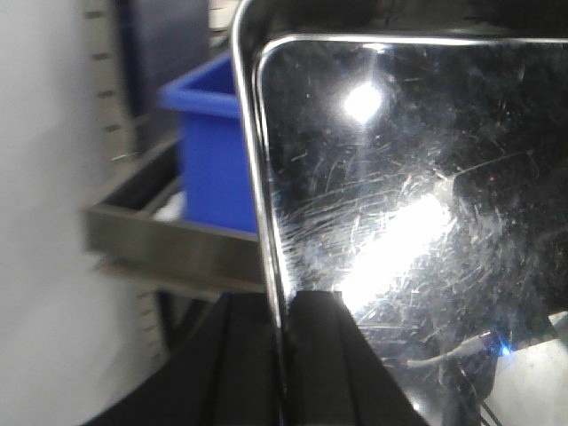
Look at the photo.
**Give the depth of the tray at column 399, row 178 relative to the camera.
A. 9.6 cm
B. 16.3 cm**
B. 16.3 cm

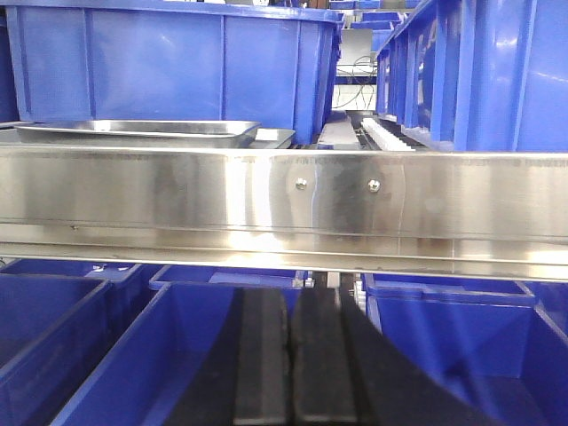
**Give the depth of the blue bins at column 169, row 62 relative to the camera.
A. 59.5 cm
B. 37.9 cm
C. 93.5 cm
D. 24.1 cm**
A. 59.5 cm

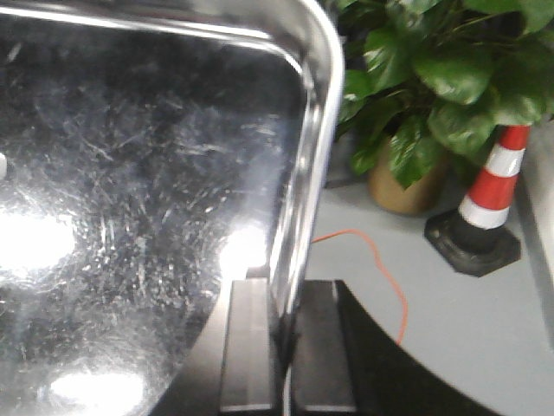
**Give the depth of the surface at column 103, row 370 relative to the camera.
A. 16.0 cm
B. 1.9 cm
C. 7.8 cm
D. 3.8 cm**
A. 16.0 cm

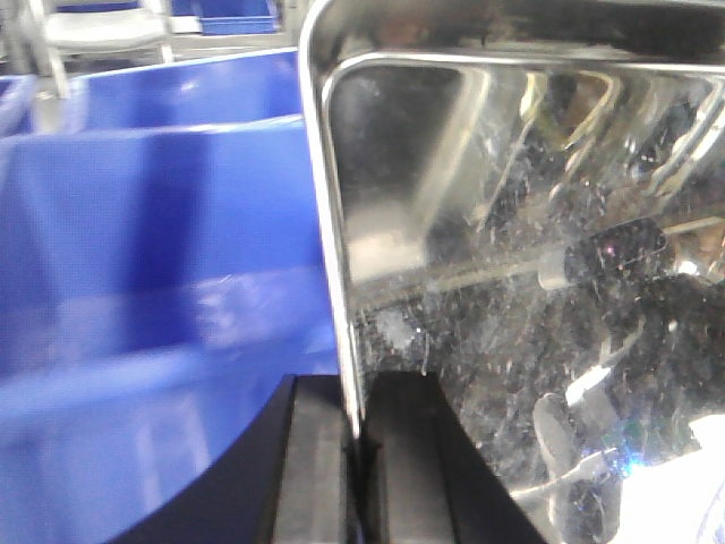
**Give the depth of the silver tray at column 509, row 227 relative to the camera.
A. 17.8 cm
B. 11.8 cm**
A. 17.8 cm

